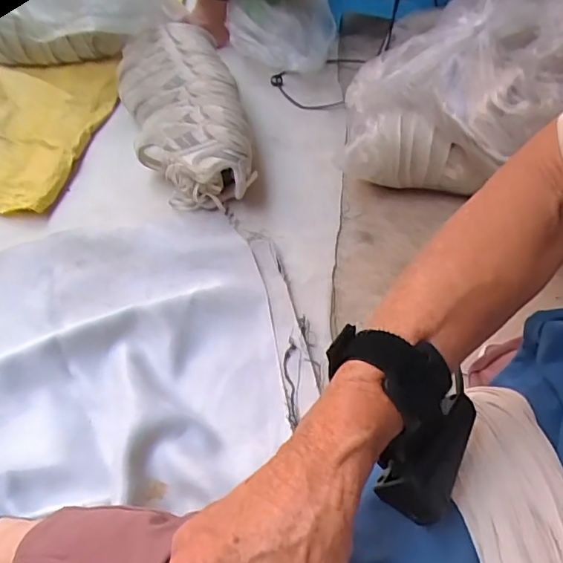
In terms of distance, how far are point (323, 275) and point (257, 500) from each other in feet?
2.206

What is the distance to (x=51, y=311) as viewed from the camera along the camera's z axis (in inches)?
33.02

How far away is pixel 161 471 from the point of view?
64.8 centimetres

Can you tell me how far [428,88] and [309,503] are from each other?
824 mm

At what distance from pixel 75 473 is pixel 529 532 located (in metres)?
0.572

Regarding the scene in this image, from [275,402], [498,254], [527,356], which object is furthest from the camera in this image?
[275,402]

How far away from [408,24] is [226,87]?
1.535 ft

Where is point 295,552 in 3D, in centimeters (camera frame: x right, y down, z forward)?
(0.6, 10.7, 20.7)

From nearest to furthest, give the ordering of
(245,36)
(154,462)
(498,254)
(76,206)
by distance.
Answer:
(498,254) → (154,462) → (76,206) → (245,36)

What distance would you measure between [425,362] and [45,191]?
3.023ft

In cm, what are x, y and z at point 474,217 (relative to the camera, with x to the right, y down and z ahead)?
(10.3, -3.4, 27.9)

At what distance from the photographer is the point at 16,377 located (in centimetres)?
73.8

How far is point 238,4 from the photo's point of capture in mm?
1236

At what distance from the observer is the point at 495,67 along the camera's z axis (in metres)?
0.822

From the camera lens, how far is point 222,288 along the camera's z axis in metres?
0.838

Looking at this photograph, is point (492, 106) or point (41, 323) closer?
point (492, 106)

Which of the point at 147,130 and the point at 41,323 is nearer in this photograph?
the point at 41,323

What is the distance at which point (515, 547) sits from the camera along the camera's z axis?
10.78 inches

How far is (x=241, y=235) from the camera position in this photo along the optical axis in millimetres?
912

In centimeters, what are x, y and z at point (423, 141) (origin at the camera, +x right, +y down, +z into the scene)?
(24.9, -24.5, 91.8)

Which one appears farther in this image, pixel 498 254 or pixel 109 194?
pixel 109 194

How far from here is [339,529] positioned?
212 mm

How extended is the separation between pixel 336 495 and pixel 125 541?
0.209m
